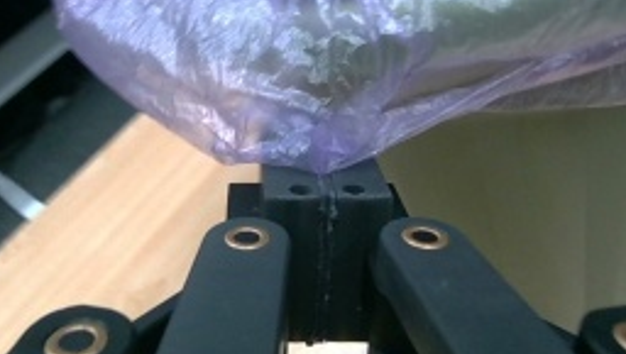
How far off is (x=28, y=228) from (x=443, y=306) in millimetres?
454

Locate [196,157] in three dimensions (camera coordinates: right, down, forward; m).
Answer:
(-0.094, -0.016, 0.423)

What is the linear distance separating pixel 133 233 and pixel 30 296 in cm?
8.7

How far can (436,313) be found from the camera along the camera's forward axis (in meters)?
0.063

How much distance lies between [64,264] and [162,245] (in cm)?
8.6

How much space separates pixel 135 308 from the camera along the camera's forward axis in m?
0.331

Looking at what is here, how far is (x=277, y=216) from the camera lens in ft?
0.281

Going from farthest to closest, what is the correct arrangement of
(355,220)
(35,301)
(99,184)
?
(99,184)
(35,301)
(355,220)

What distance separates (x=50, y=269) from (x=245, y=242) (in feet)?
1.205

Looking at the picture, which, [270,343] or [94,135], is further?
[94,135]

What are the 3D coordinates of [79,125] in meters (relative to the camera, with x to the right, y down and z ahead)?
(-0.884, -0.194, 1.929)

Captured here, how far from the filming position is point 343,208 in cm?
8.5

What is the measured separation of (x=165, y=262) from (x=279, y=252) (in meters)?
0.298

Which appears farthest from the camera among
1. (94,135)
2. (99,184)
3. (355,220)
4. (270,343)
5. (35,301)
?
(94,135)

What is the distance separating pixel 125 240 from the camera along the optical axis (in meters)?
0.380

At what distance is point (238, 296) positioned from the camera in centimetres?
6.4

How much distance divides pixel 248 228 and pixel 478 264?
32mm

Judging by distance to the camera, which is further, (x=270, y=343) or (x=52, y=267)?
(x=52, y=267)

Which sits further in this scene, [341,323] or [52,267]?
[52,267]

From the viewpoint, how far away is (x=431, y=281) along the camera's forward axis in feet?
0.226

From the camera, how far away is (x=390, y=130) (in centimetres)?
9.6

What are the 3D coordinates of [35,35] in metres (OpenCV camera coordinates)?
(-1.008, -0.515, 1.816)

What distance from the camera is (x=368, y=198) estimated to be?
85mm
